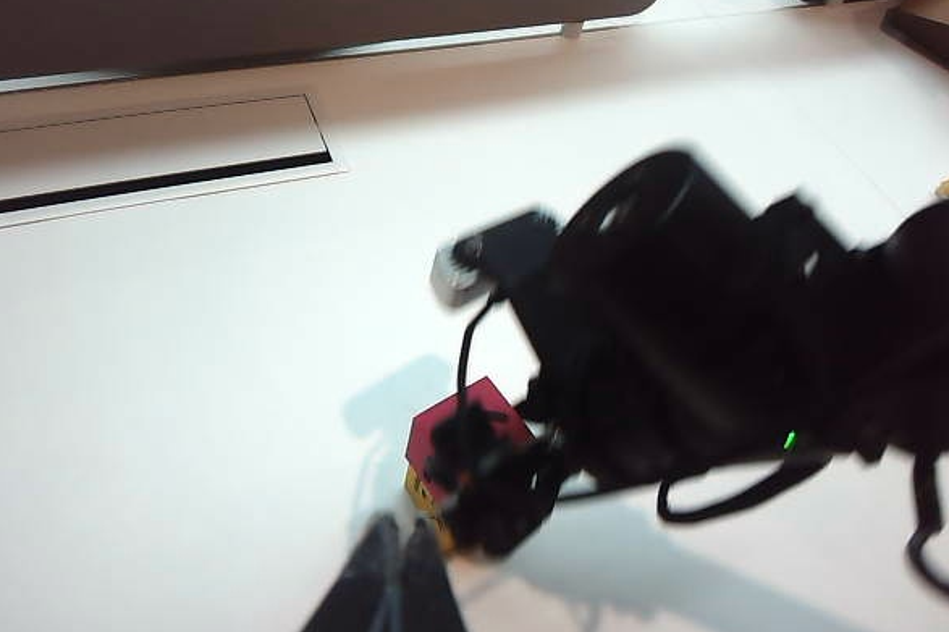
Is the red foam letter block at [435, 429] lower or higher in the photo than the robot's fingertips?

higher

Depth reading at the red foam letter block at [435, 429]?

376 mm

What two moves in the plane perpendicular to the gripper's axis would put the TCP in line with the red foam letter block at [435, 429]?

13 mm to the left, then 183 mm down

